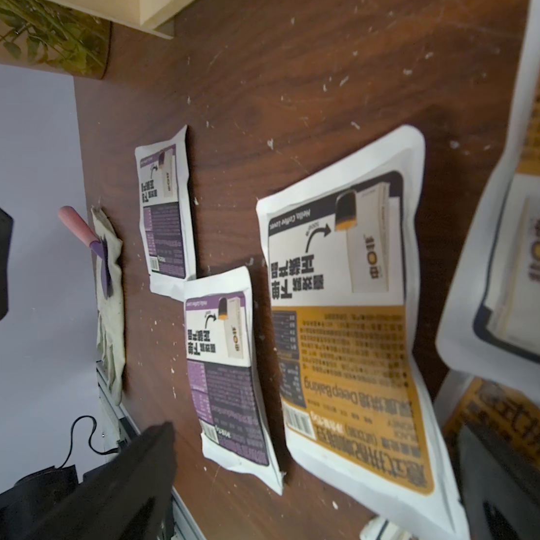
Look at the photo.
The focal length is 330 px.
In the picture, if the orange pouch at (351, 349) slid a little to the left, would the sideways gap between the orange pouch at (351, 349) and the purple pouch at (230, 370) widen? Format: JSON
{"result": "no"}
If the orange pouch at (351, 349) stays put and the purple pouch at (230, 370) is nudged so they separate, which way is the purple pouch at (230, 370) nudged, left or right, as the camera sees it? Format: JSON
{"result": "left"}
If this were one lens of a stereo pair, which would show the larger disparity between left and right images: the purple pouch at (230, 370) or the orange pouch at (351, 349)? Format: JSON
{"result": "the orange pouch"}
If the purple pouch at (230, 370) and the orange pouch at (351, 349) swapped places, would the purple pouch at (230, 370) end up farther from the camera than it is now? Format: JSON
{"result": "no"}
